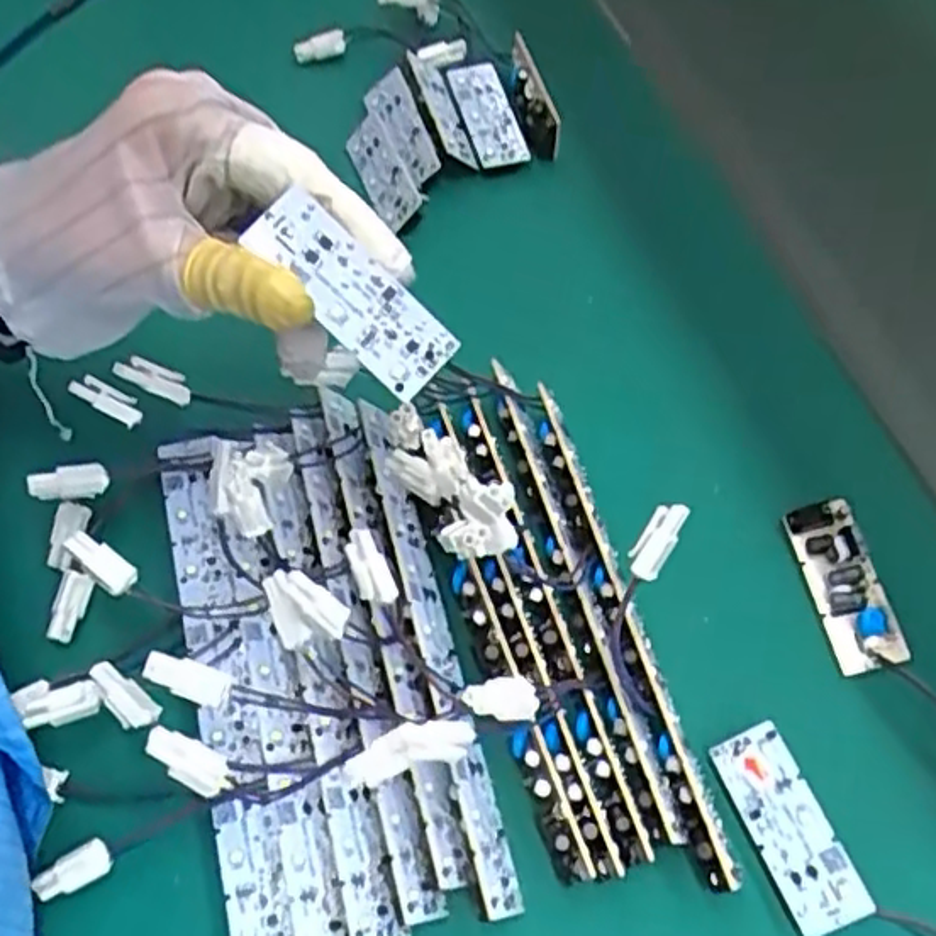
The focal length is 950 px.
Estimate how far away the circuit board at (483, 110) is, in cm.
47.2
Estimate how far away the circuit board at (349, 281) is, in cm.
26.9
